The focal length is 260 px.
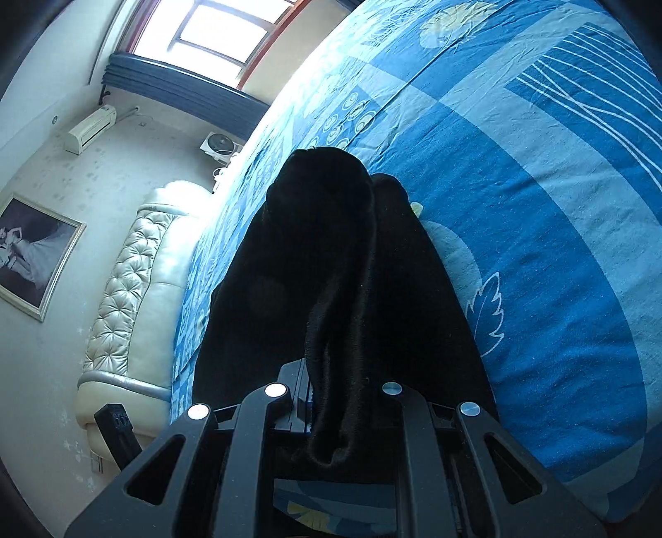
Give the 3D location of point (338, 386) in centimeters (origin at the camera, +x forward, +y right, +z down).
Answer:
(8.4, 0.1, 3.9)

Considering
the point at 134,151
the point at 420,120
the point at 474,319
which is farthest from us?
the point at 134,151

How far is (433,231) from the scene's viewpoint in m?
0.137

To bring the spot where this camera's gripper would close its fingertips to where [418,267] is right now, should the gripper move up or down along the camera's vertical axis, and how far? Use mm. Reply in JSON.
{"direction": "up", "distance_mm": 41}

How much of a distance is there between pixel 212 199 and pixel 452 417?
7.122ft

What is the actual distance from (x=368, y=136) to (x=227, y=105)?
10.003 ft

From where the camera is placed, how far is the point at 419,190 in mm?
153

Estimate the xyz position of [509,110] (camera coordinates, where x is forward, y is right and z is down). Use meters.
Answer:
(0.102, 0.107, -0.102)

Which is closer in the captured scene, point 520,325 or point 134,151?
point 520,325

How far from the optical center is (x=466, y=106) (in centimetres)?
13.1

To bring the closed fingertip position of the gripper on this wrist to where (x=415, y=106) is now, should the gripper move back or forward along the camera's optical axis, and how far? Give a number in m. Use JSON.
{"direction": "forward", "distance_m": 0.047}

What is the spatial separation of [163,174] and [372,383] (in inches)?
110.22

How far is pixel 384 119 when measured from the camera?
0.682 ft

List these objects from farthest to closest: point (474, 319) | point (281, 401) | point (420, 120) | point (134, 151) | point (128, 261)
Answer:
point (134, 151) → point (128, 261) → point (420, 120) → point (474, 319) → point (281, 401)

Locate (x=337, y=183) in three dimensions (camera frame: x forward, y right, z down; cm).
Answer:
(11.7, 0.1, -4.5)

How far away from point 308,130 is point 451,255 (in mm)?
385

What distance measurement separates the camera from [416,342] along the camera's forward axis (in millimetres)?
106

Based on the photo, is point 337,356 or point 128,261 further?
point 128,261

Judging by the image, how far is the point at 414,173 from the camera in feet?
0.525

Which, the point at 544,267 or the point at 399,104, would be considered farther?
the point at 399,104

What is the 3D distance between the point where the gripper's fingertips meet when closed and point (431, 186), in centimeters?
11.3

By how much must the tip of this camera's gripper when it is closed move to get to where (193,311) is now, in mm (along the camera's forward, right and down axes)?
(792, -586, 103)

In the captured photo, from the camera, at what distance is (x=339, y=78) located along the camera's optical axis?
1.263ft

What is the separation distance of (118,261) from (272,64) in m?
2.592

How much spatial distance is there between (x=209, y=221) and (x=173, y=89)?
221.8 centimetres

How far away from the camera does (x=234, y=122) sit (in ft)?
8.064

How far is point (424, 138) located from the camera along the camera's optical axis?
160 mm
